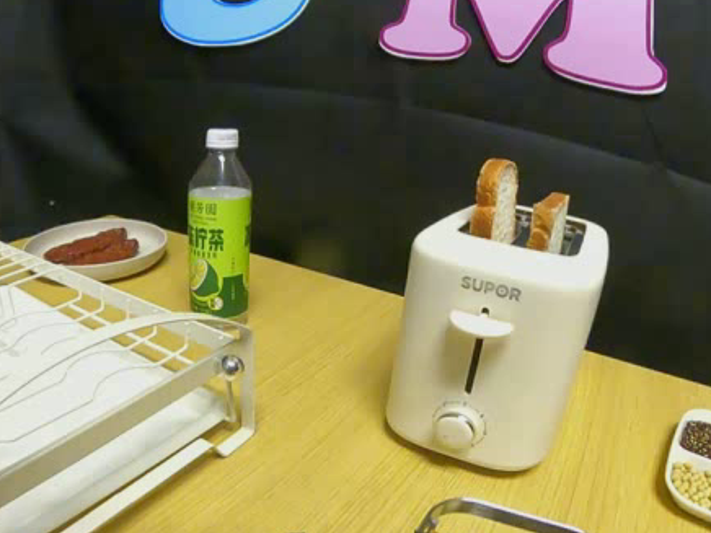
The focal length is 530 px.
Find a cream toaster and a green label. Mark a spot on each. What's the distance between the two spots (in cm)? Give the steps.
Cream toaster: at (503, 299), depth ≈ 28.9 cm
Green label: at (219, 217), depth ≈ 44.1 cm
Gap across the image ≈ 22.3 cm
Depth gap = 44.1 − 28.9 = 15.2 cm
Total distance = √(gap across the image² + depth gap²) = √(22.3² + 15.2²) = 27.0 cm
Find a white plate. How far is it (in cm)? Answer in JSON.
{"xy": [147, 233], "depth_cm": 67.6}
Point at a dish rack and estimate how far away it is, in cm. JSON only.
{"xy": [31, 392], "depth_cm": 35.5}
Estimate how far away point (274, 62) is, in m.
0.609
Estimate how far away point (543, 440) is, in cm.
33.2
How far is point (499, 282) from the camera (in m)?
0.288
